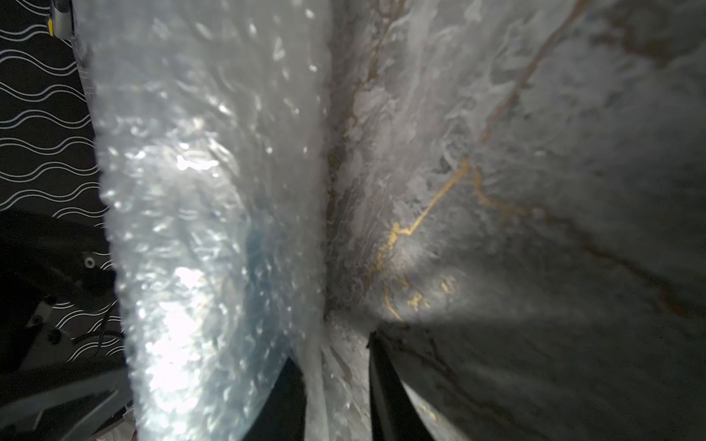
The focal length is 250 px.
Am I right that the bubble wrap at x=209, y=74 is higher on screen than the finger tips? Yes.
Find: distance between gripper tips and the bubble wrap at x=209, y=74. 3.7 in.
